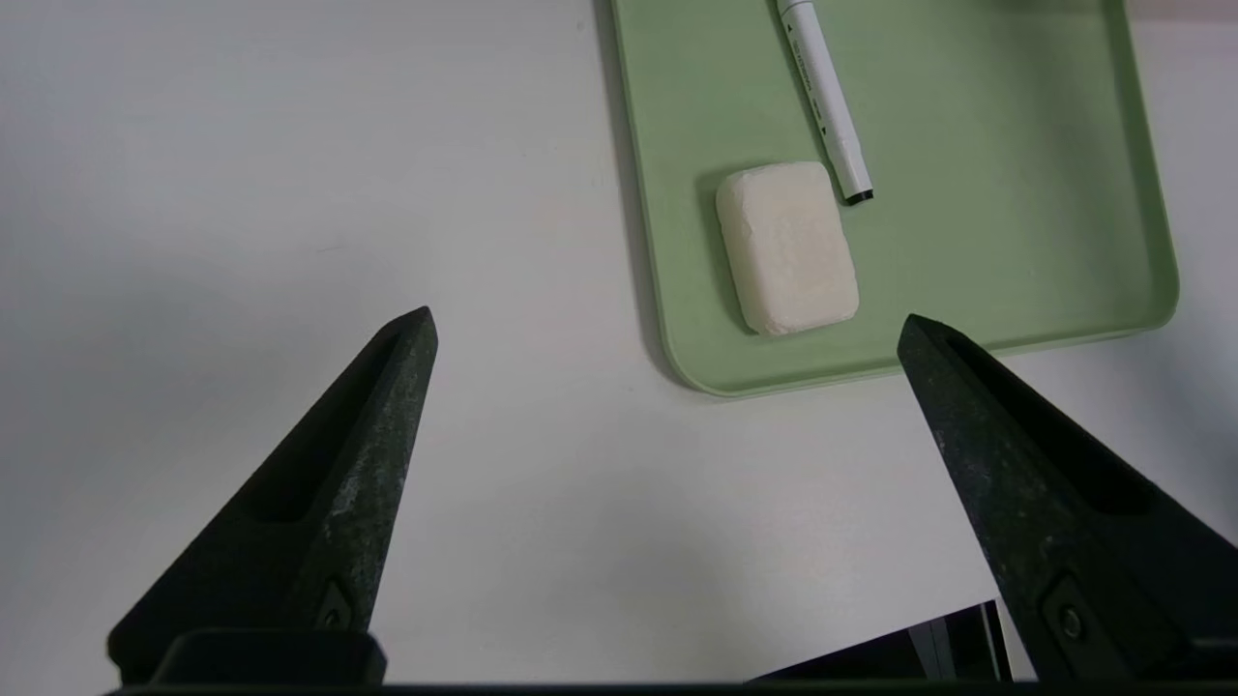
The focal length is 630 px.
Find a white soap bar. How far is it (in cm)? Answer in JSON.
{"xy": [788, 249], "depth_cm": 31.2}
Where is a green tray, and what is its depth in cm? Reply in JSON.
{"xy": [1008, 235], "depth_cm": 39.2}
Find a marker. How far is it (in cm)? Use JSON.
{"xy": [827, 85], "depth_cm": 34.6}
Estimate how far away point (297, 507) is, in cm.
7.9
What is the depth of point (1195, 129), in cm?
46.2
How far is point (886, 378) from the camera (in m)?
0.356
